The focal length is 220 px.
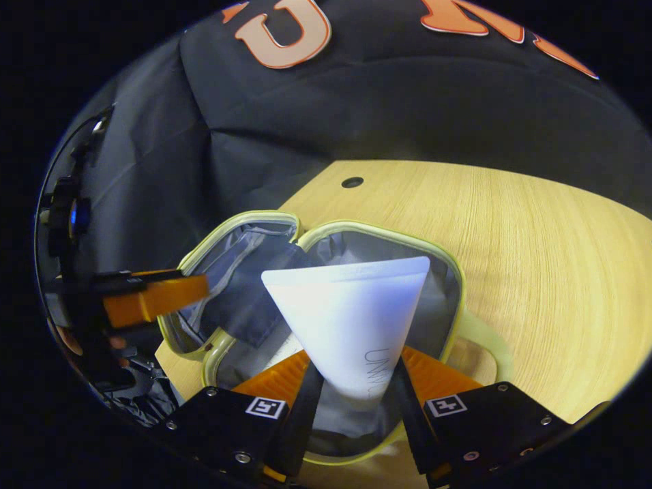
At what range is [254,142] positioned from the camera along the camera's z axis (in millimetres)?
656

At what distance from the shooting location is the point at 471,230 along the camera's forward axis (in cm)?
30.5

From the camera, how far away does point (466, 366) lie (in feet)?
0.547

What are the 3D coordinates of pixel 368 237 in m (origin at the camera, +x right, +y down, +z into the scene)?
(0.052, -0.010, 0.265)

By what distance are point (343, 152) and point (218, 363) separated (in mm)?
637

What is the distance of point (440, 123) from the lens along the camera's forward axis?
36.8 centimetres

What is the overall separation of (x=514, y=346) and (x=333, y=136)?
0.660m

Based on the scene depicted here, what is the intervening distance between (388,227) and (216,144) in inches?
27.04

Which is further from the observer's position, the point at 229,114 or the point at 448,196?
the point at 229,114

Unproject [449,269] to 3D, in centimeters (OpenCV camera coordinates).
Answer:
(12.5, 2.9, 19.8)

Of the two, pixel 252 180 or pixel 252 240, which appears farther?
pixel 252 180

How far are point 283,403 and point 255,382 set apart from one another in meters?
0.031

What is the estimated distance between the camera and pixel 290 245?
0.947 feet

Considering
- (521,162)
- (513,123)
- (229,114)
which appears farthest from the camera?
(229,114)

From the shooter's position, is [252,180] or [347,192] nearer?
[347,192]

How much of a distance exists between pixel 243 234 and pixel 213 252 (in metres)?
0.076

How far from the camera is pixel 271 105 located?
0.518 m

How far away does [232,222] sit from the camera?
42.8 centimetres

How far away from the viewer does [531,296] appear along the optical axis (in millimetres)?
188

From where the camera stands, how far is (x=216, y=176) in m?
0.721

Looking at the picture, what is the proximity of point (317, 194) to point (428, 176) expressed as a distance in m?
0.273

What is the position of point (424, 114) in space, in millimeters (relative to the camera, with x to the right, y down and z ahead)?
(206, -331, 371)

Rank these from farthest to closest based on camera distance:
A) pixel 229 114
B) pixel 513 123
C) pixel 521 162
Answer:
pixel 229 114
pixel 521 162
pixel 513 123
